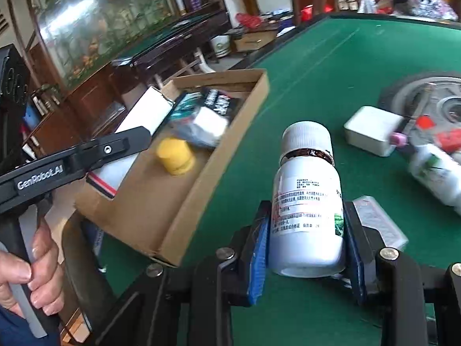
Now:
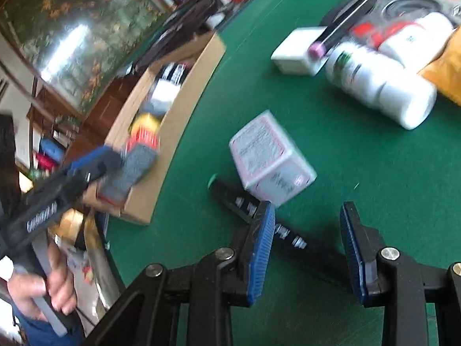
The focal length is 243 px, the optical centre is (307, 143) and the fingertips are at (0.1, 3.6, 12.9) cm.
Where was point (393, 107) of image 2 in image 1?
out of view
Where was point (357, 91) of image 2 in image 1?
[441, 190]
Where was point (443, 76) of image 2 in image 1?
out of view
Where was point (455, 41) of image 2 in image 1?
out of view
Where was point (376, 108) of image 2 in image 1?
[451, 205]
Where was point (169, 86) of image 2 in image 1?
[213, 115]
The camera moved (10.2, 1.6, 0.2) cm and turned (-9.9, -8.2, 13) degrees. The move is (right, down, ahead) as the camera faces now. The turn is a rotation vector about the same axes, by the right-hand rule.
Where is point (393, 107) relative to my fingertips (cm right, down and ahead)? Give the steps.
Match in image 1: out of view, so can't triangulate
Depth ≈ 14.0 cm
Right of the camera ≈ 5.3 cm
Down from the camera ≈ -2.2 cm
From the fingertips = (right, down, depth) − fingertips = (5.3, -2.2, 14.0) − (0.1, 3.6, 12.9) = (5.2, -5.8, 1.1) cm
Between the fingers? no
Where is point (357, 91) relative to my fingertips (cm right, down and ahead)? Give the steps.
Match in image 1: (441, 190)
Lens distortion: too large to triangulate
Depth ≈ 15.7 cm
Right of the camera ≈ 3.4 cm
Down from the camera ≈ -3.5 cm
From the fingertips = (right, down, depth) − fingertips = (3.4, -3.5, 15.7) − (0.1, 3.6, 12.9) = (3.3, -7.1, 2.8) cm
Between the fingers? no
